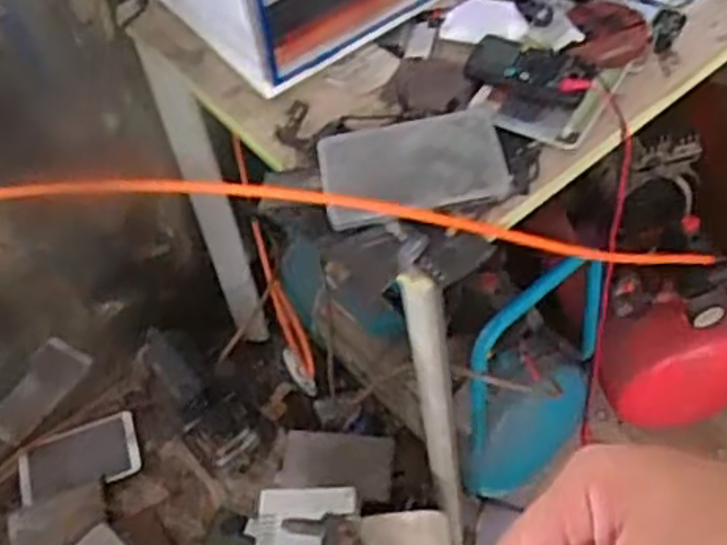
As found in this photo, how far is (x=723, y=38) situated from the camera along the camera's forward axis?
0.968 m

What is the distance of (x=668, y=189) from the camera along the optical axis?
1221 mm

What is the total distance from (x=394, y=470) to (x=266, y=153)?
0.696m

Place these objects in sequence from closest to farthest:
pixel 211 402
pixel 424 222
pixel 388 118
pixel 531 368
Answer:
1. pixel 424 222
2. pixel 388 118
3. pixel 531 368
4. pixel 211 402

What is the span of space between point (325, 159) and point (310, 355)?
72.7cm

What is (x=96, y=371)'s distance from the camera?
5.472ft

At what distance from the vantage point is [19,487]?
154.4 centimetres

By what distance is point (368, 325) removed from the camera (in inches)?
57.07

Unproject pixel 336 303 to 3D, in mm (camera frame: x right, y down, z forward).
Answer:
(-43, 46, 1433)

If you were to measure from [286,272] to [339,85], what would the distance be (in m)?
0.535

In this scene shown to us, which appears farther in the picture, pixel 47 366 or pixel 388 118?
pixel 47 366

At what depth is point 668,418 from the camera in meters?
1.337

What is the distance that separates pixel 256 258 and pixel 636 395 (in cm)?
61.2

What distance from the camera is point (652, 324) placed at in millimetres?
1261

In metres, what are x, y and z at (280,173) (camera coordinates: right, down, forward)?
(-0.089, -0.106, 0.955)

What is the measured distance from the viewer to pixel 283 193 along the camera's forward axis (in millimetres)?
829

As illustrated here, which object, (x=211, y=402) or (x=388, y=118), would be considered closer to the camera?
(x=388, y=118)

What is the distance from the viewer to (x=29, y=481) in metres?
1.549

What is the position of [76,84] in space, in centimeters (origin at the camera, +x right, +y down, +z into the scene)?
(-54.4, -35.6, 166.5)

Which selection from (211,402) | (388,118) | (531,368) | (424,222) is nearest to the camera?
(424,222)

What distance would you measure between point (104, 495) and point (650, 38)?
112.5cm

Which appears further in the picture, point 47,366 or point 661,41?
point 47,366

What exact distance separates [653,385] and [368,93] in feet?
1.989
